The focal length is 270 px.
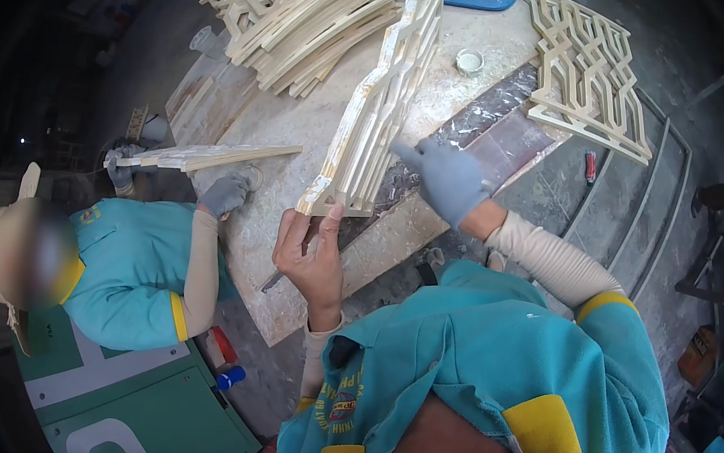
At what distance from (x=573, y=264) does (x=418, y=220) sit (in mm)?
313

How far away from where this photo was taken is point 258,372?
1.712 meters

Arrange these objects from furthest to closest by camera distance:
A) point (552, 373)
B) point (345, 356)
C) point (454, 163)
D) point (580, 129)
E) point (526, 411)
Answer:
point (580, 129) → point (454, 163) → point (345, 356) → point (552, 373) → point (526, 411)

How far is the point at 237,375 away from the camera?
169.0cm

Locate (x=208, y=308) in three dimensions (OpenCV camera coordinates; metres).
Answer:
(-0.332, 0.169, 0.495)

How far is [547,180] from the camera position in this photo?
3.759ft

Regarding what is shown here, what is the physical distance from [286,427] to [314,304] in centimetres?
14.7

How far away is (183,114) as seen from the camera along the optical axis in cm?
76.9

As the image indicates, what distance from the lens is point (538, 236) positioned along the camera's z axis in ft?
0.928

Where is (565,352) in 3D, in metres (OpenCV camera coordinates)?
(0.169, 0.102, 0.158)

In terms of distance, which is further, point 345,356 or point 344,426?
point 345,356

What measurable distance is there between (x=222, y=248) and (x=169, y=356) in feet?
4.767

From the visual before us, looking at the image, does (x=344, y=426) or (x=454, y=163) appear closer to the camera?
(x=344, y=426)

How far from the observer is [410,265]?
1370 millimetres

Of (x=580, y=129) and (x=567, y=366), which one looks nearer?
(x=567, y=366)

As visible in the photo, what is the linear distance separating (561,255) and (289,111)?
663 millimetres

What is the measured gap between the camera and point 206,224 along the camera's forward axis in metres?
0.506

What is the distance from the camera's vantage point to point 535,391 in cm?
14.0

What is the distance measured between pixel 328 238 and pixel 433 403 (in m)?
0.189

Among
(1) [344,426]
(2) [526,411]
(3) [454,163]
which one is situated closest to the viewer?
(2) [526,411]

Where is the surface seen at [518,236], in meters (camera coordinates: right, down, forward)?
(0.188, 0.009, 0.288)

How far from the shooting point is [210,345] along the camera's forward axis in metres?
1.710

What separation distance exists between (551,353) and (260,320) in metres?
0.669
